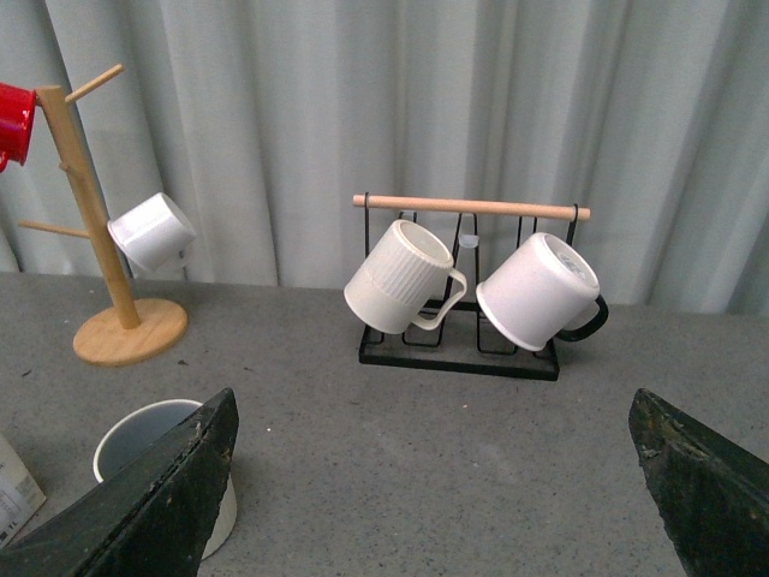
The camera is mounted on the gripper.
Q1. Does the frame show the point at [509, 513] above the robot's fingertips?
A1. No.

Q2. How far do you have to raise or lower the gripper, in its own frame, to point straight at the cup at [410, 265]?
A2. Down: 5.4 in.

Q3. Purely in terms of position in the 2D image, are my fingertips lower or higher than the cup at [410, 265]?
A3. Lower.

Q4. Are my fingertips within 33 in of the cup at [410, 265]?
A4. Yes.

